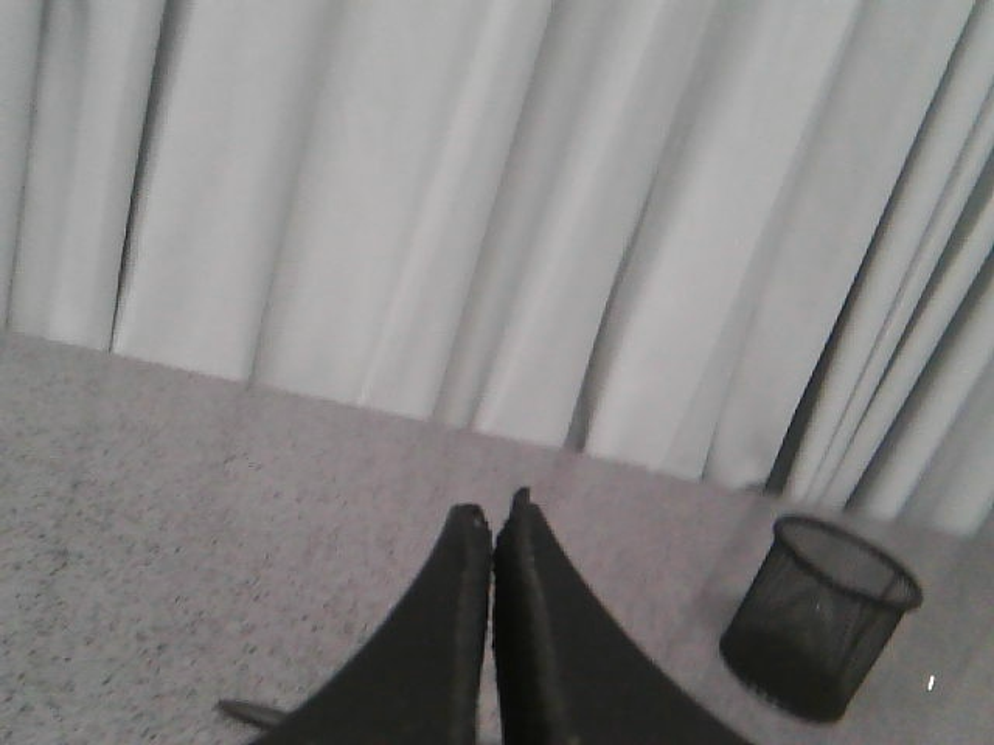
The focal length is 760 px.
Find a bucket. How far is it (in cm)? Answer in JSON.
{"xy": [819, 616], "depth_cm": 45.2}
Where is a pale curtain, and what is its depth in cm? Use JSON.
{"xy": [468, 218], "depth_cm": 59.8}
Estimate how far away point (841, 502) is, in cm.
85.6
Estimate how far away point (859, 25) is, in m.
0.642
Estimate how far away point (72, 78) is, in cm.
51.2
